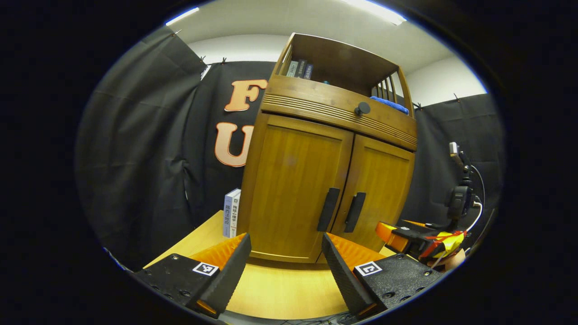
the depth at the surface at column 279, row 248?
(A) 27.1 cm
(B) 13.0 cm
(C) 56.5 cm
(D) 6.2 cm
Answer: A
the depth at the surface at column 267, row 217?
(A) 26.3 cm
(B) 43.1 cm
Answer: A
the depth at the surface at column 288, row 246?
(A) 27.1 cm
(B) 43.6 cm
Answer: A
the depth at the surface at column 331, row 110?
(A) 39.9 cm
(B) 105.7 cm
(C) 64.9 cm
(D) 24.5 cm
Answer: D
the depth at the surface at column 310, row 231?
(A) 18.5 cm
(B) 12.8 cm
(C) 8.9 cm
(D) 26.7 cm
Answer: D
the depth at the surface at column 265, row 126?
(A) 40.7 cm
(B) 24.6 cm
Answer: B
